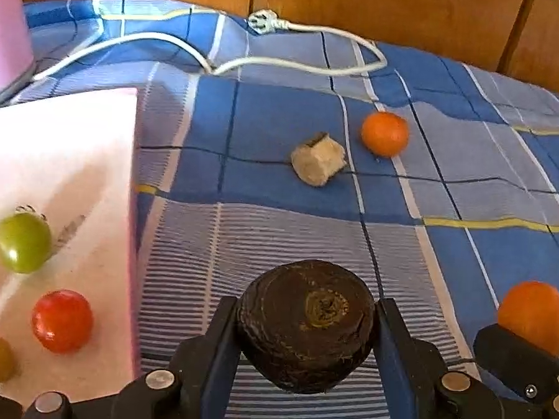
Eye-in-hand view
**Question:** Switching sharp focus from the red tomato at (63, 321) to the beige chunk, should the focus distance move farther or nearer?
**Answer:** Farther.

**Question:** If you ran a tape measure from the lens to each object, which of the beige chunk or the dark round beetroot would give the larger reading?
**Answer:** The beige chunk.

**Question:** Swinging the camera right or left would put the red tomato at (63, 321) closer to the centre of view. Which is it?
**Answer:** Left.

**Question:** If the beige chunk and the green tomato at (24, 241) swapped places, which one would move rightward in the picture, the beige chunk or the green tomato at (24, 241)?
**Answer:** The green tomato.

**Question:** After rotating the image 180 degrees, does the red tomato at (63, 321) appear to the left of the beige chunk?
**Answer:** No.

